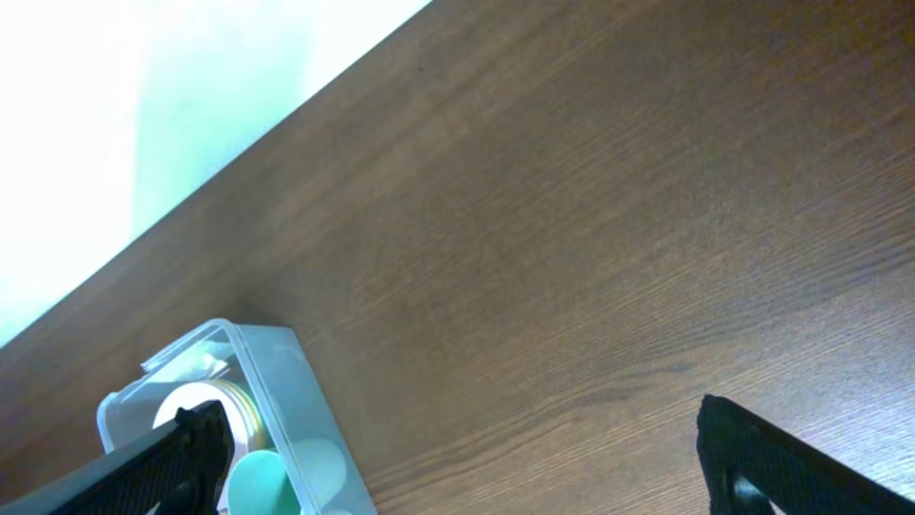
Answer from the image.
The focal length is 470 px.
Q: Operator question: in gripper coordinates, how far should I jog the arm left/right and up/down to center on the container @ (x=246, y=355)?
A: Left 17.9 cm, then down 17.1 cm
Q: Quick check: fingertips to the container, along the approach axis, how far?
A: 25.2 cm
